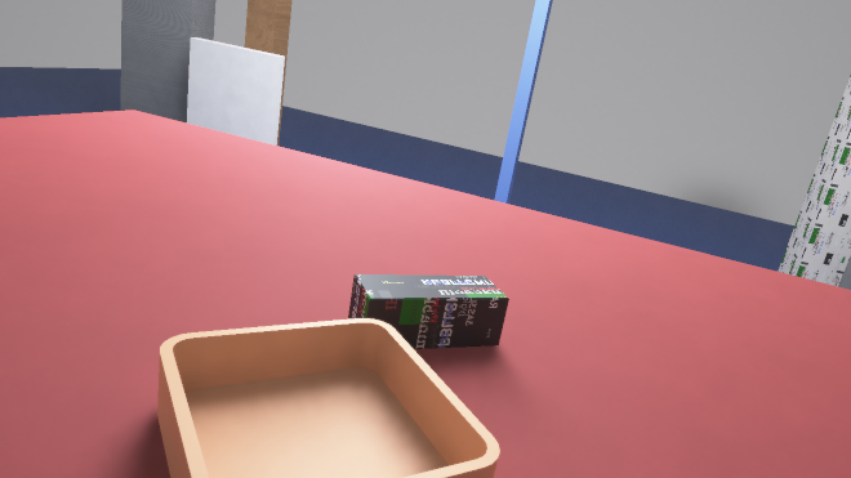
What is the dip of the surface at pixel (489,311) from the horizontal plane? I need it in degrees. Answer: Around 90 deg.
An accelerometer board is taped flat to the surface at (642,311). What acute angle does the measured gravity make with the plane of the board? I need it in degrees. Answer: Around 90 deg.
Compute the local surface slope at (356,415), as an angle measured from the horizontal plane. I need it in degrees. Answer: Around 0 deg.
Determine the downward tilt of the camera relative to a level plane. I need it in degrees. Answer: Around 18 deg.
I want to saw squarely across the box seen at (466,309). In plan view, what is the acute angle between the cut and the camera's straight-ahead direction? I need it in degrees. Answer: Around 20 deg.
